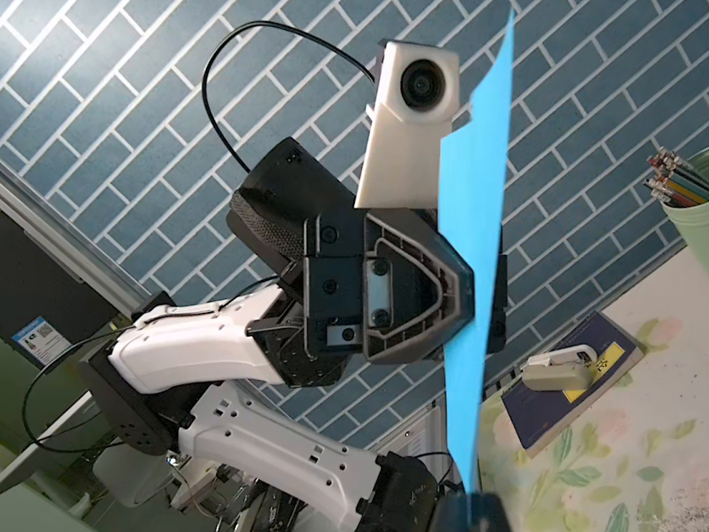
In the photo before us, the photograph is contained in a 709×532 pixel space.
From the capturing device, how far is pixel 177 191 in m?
0.75

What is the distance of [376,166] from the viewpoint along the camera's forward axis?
8.49 inches

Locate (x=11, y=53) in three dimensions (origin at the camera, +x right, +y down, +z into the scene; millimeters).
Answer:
(-417, -253, 702)

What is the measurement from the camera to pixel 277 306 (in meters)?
0.38

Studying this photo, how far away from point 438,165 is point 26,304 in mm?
863

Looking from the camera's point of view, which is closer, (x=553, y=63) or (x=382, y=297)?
(x=382, y=297)

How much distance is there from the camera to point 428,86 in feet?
0.67

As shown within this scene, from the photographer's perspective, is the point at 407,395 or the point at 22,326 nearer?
the point at 407,395

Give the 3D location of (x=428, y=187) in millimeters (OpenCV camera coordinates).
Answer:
(35, -33, 216)

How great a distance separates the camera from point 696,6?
0.56 m

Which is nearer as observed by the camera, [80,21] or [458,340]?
[458,340]

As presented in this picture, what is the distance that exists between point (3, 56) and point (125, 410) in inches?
19.03

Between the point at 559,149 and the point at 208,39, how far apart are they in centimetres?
49.3

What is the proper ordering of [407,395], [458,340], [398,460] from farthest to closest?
[407,395]
[398,460]
[458,340]

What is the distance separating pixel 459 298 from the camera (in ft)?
0.59

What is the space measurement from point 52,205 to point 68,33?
222 mm

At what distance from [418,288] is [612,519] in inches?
14.90

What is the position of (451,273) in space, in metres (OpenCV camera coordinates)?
(0.039, 0.003, 0.187)

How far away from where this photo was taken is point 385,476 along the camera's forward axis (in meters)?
0.52

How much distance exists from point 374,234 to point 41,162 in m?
0.69

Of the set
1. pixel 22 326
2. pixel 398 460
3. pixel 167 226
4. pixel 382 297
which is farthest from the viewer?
pixel 22 326

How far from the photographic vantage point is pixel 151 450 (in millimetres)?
508

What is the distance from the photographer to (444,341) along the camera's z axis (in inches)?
7.79
